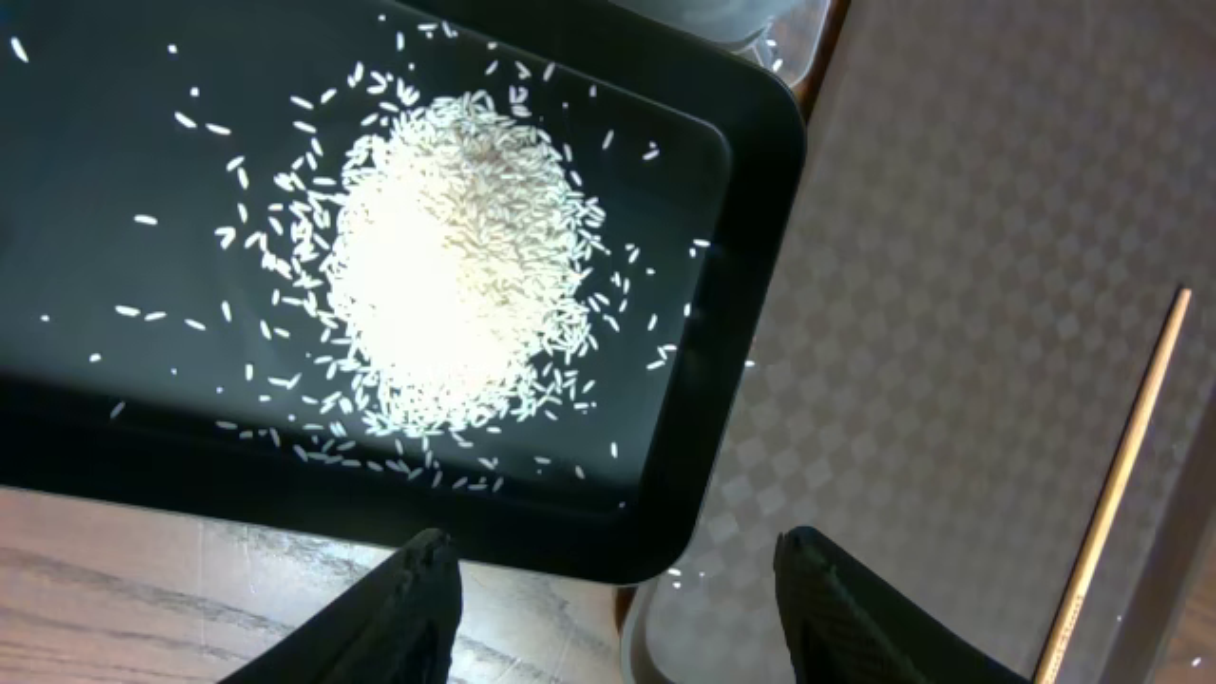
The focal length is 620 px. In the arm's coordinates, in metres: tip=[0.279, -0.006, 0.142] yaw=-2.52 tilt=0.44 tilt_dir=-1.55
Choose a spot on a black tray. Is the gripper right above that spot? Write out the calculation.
Black tray: at (103, 164)
Where the gripper would land: (508, 393)
Offset right in the image ≈ -0.131 m
Offset up in the image ≈ 0.079 m
Image right, in the arm's axes = (cos(yaw), sin(yaw)) = (cos(-2.52), sin(-2.52)) = (-0.813, -0.582)
Image up, in the arm's axes = (-sin(yaw), cos(yaw)) = (0.582, -0.813)
Move = offset right × image right + offset up × image up = -0.131 × (-0.813, -0.582) + 0.079 × (0.582, -0.813) = (0.152, 0.012) m
Goal = tip + move = (0.279, -0.006) + (0.152, 0.012) = (0.431, 0.006) m
Length of the move = √(0.152² + 0.012²) = 0.152 m
Lined up (within 0.02 m)? 0.152 ≥ 0.02, so no
